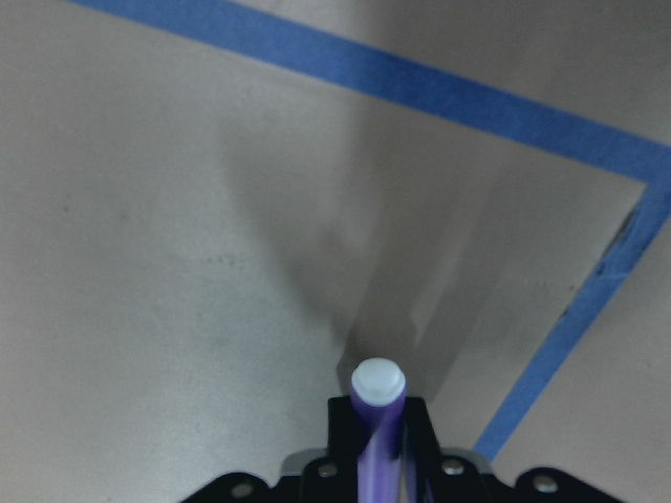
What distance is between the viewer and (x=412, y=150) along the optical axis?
0.395 ft

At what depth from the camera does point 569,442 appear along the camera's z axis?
0.174 metres

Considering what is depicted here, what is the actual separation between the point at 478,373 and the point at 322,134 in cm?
9.3

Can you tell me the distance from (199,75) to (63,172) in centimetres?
4.5

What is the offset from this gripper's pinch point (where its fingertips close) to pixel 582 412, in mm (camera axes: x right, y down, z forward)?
(71, -3, 6)

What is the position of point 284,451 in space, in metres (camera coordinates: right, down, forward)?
(-0.020, 0.073, 0.179)

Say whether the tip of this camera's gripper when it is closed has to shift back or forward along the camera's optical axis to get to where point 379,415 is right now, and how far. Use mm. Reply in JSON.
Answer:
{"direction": "back", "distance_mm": 22}

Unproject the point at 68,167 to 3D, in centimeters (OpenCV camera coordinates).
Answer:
(-6.9, -2.2, 12.4)

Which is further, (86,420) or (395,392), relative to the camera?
(86,420)

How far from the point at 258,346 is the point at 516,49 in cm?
10.9

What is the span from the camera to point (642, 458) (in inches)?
7.02

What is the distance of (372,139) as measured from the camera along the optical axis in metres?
0.119

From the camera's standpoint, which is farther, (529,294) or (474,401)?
(474,401)

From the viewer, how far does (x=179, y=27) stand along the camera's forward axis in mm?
107

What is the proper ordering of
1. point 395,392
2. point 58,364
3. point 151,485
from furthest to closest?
point 151,485 > point 58,364 > point 395,392

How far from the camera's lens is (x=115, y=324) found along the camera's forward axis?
0.492 feet

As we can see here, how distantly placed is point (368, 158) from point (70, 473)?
0.556 feet

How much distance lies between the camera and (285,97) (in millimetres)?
115

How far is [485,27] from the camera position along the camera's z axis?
0.106m

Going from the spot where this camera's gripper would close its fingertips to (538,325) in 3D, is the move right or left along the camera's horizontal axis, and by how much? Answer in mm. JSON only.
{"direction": "right", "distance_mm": 48}

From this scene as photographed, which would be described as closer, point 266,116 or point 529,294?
point 266,116

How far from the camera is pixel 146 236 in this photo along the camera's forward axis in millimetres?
134

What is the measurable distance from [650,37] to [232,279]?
119 millimetres

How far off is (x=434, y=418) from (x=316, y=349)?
2.01 inches

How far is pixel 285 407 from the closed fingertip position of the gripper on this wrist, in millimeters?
32

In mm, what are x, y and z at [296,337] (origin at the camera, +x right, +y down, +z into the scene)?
(-13, 26, 152)

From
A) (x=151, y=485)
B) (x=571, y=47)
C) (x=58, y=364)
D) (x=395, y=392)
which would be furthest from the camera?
(x=151, y=485)
